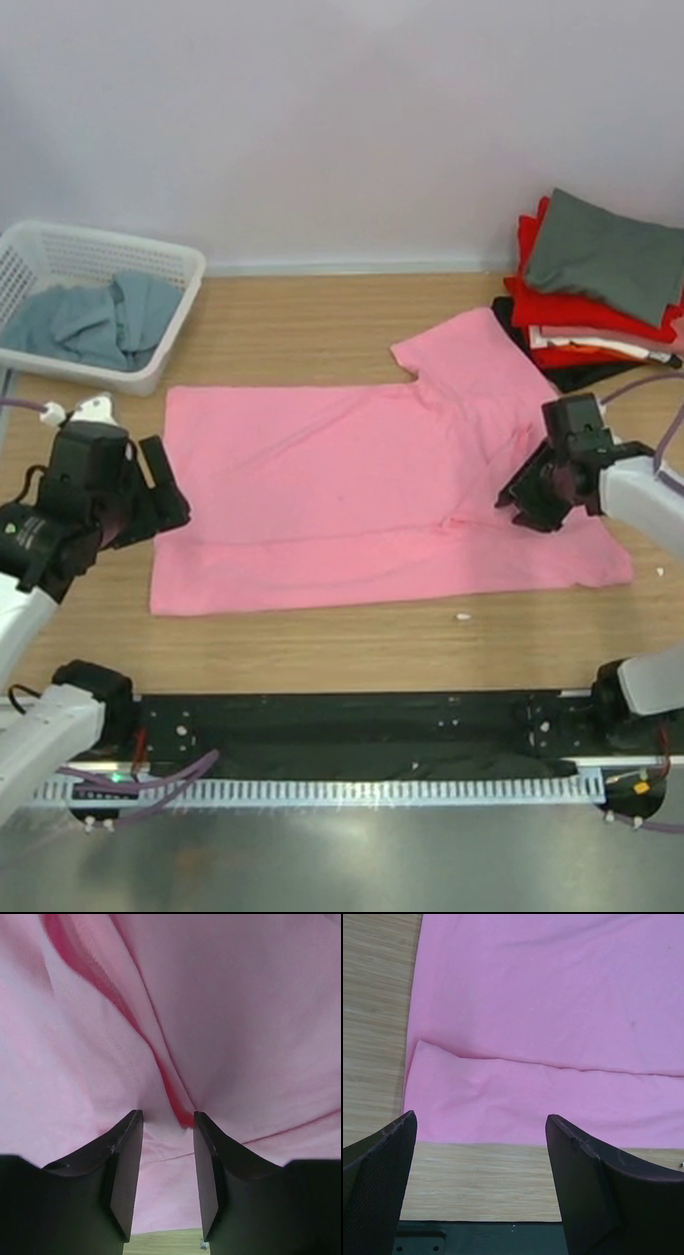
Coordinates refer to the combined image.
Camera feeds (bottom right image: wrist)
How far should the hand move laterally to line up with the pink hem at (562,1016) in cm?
right by 8.6
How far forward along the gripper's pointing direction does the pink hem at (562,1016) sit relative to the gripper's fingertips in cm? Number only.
18.0
